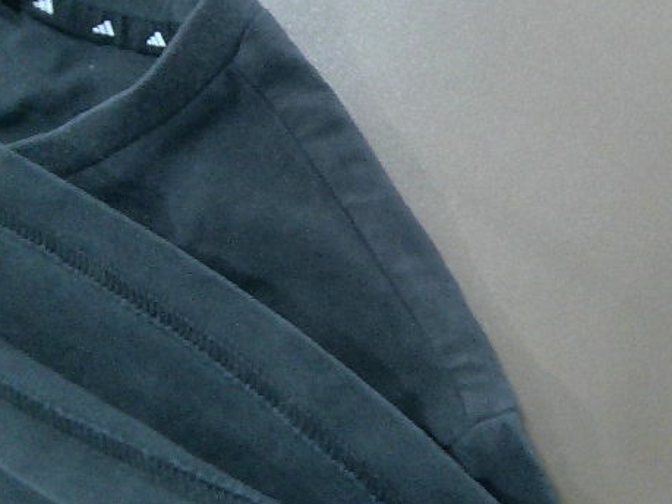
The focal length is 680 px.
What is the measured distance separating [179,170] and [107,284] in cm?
3.8

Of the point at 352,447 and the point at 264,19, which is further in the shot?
the point at 264,19

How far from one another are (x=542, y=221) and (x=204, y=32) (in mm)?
110

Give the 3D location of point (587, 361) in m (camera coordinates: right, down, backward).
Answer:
(0.066, 0.029, -0.174)

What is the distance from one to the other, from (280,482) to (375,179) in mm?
84

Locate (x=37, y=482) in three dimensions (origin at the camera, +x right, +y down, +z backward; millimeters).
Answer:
(-81, 63, -192)

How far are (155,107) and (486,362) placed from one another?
0.387 ft

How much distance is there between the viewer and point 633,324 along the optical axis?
0.173m

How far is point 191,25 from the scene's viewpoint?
19.4 cm

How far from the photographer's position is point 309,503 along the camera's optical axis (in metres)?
0.176

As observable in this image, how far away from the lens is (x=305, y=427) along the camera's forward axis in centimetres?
17.8

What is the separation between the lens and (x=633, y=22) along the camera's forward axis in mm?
184

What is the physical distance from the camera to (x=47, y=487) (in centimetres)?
19.1

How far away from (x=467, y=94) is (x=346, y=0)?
4.8 centimetres

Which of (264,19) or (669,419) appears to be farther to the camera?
(264,19)

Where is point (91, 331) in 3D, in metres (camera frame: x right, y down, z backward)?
(-0.068, 0.022, -0.195)

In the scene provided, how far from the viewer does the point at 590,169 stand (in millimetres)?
181

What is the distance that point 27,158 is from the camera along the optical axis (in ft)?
0.669

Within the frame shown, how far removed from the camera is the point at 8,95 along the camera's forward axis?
0.214m

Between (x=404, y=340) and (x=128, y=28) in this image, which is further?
(x=128, y=28)

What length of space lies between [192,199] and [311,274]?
0.042 m
